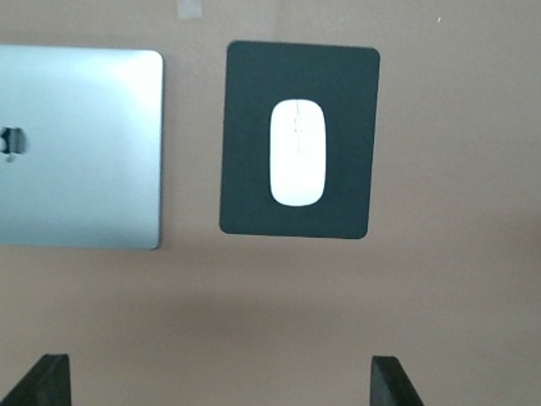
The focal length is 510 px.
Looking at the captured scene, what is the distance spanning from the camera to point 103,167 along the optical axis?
53.1 centimetres

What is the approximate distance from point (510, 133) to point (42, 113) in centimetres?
50.2

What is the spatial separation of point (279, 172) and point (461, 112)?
0.21m

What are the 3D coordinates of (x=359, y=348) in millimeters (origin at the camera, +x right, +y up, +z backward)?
(100, -164, -589)

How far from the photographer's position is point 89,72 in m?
0.51

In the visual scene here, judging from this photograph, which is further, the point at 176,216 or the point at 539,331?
the point at 539,331

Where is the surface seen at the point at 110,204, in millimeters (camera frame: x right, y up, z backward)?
(-170, -1, -538)

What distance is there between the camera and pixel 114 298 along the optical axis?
0.56 m

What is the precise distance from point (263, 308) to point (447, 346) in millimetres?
215

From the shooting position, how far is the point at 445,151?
0.56 m

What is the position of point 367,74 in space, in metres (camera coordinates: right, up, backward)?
(0.103, 0.137, -0.539)

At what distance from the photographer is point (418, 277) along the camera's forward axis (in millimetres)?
579

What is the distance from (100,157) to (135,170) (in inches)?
1.56

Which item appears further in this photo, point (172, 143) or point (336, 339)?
point (336, 339)

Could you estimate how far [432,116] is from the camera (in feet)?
1.81

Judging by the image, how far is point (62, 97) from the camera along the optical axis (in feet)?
1.70

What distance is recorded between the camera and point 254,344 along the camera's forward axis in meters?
0.58

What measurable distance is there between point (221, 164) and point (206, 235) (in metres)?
0.08

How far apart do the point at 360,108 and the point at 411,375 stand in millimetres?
309

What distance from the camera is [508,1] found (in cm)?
53.6
